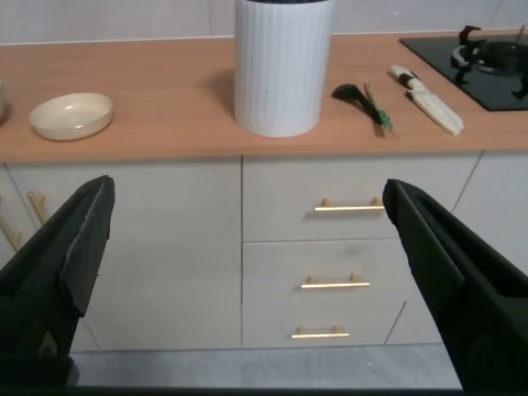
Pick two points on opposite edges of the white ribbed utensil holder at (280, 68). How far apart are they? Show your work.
Physical size ≈ 13.1 cm
Edges: (235, 68), (326, 68)
Apparent size = 326 - 235 = 91 px
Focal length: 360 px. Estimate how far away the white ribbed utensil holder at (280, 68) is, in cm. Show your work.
Distance = focal length · physical size / apparent size = 360 · 13.1 / 91 = 51.8 cm
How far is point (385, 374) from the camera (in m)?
1.013
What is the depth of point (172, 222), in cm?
66.4
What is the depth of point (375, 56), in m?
0.827
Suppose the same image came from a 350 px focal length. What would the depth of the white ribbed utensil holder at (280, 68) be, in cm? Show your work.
Distance = focal length · physical size / apparent size = 350 · 13.1 / 91 = 50.4 cm
